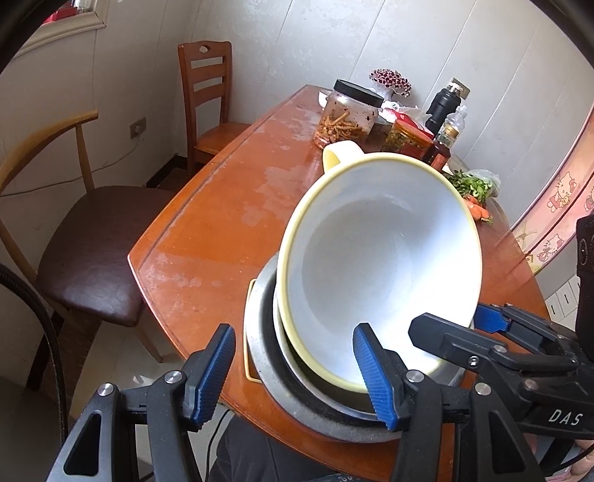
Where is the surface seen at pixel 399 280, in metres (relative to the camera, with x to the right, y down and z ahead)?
(0.060, 0.022, 0.134)

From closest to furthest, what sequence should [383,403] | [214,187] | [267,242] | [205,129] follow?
1. [383,403]
2. [267,242]
3. [214,187]
4. [205,129]

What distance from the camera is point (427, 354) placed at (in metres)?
0.107

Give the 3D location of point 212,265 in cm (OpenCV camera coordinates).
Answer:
(-7.4, 2.0, 20.3)

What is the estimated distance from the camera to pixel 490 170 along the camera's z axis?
113.1 cm

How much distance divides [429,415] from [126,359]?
980 mm

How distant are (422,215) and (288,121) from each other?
0.467 meters

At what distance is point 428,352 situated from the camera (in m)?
0.098

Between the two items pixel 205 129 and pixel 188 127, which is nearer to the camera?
pixel 188 127

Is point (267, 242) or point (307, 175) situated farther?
point (307, 175)

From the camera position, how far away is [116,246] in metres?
0.504

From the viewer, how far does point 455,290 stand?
4.55 inches

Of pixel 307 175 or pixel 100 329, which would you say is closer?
pixel 307 175

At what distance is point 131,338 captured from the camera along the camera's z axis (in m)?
0.724

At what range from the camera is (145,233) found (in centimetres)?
20.4

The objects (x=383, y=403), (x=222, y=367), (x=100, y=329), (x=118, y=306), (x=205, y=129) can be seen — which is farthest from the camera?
(x=205, y=129)

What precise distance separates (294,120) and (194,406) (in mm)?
564

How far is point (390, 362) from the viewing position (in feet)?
0.260

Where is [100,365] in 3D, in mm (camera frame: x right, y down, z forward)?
(-737, 438, 603)

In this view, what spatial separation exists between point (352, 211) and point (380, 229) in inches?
0.80

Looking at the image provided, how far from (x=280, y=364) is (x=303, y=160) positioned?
1.105 feet

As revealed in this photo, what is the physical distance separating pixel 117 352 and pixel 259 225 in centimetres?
86.5

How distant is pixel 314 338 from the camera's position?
0.105 m
